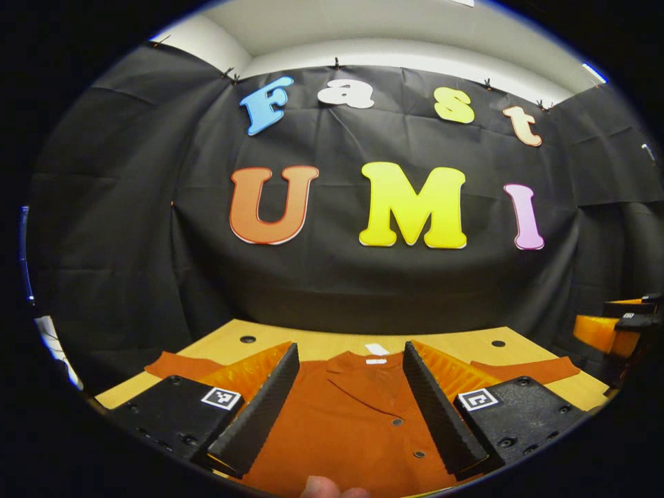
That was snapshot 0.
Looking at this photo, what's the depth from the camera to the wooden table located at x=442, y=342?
594 mm.
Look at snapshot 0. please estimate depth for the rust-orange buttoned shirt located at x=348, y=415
279 mm.
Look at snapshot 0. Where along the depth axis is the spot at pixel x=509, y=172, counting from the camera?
578 mm.
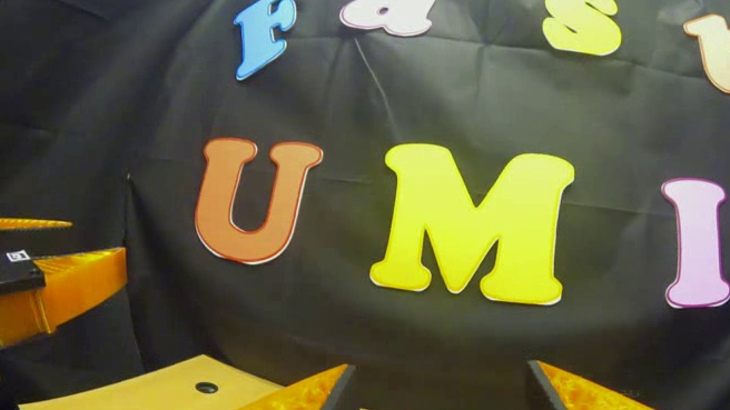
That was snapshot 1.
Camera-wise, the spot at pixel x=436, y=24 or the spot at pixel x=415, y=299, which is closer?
The spot at pixel x=415, y=299.
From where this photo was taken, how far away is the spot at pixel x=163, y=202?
837 mm.
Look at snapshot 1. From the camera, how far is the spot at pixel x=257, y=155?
781 mm.
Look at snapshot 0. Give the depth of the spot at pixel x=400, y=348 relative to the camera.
578 mm.
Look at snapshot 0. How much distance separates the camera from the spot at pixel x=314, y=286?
682 mm.
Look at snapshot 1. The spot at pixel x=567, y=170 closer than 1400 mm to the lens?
Yep.
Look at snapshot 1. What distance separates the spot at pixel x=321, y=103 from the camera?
761 mm.
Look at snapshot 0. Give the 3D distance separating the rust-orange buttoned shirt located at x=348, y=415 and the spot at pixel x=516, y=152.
1082 mm.
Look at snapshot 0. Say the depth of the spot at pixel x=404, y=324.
666 mm.
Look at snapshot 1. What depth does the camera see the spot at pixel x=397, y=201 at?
687 mm.
